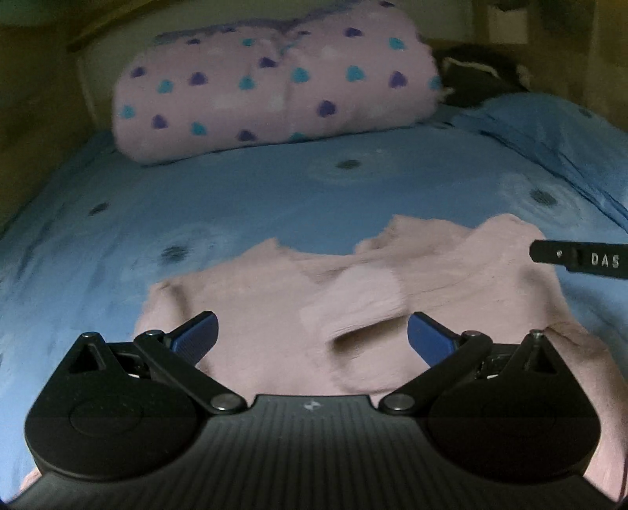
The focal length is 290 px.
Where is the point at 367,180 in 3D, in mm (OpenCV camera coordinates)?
(91, -114, 495)

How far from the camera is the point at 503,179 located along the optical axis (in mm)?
440

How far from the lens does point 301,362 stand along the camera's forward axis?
23.1cm

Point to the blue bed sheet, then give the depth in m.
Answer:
(274, 188), 0.507 m

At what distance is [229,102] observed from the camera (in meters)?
0.597

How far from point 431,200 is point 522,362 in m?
0.376

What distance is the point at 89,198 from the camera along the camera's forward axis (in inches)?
25.47

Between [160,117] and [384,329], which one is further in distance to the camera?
[160,117]

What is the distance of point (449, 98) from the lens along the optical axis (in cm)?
88.3

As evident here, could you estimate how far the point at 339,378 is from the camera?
0.705 feet

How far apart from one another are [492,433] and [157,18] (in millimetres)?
1476

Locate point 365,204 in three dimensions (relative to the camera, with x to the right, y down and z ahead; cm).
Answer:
(7.4, -6.1, 42.5)

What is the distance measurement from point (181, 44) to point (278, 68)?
1.013 feet

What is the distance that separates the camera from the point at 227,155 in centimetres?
67.3

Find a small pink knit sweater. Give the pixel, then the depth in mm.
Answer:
(274, 297), 292 mm

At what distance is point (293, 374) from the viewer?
223mm

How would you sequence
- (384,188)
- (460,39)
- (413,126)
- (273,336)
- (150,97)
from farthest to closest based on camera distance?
(460,39) > (413,126) > (150,97) > (384,188) > (273,336)

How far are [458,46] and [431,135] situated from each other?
0.749 meters

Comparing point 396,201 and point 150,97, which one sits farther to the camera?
point 150,97
